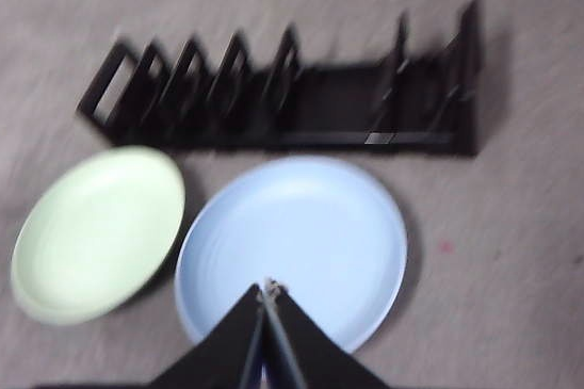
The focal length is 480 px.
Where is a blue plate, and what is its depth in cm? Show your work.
Pixel: (291, 248)
Opposite edges: (182, 245), (406, 259)
Size in pixels = sqrt((406 - 182)^2 + (259 - 245)^2) = 224 px
Actual size: about 20.5 cm
Distance from the camera = focal length * actual size / size in pixels = 480 * 20.5 / 224 = 43.9 cm
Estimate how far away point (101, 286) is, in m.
0.480
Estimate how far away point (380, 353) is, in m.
0.356
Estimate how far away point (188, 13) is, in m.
0.698
